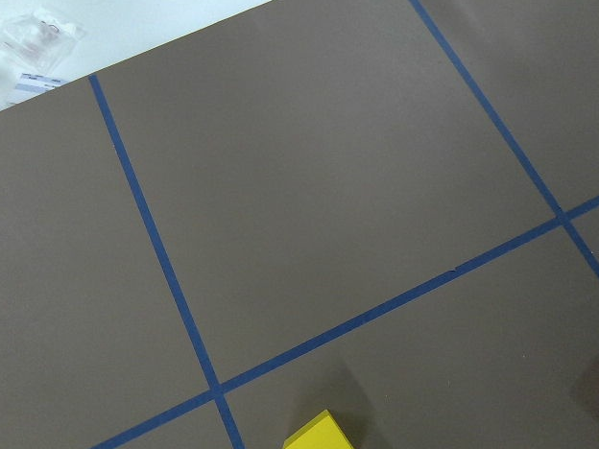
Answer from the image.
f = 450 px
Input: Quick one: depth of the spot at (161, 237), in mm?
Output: Approximately 480mm.
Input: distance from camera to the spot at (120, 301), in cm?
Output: Approximately 46.2cm.
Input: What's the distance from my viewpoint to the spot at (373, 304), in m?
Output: Approximately 0.456m.
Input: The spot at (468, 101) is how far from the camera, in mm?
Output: Approximately 518mm.
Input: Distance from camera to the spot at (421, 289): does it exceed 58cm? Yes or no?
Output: No.
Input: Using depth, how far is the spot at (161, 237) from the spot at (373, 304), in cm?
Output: Approximately 23.6cm.
